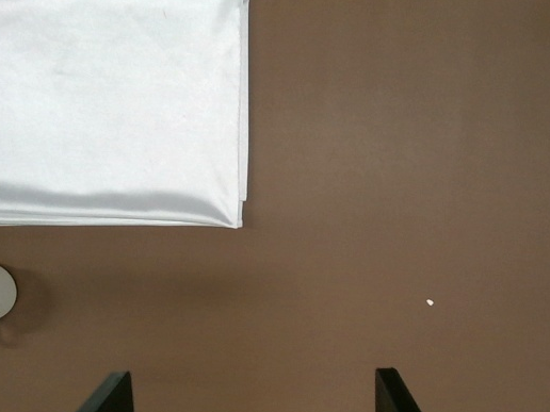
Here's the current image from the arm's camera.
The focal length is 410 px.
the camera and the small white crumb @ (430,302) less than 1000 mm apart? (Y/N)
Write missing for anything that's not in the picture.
Y
